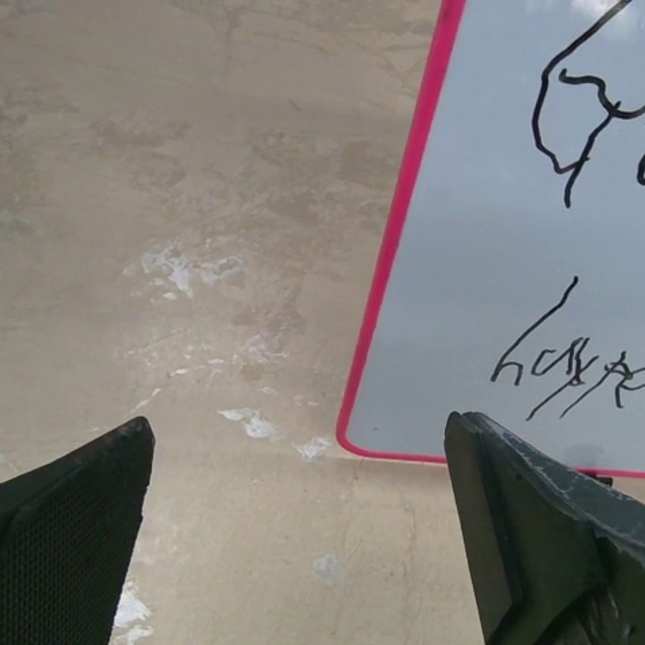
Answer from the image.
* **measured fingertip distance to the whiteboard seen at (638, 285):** 159 mm.
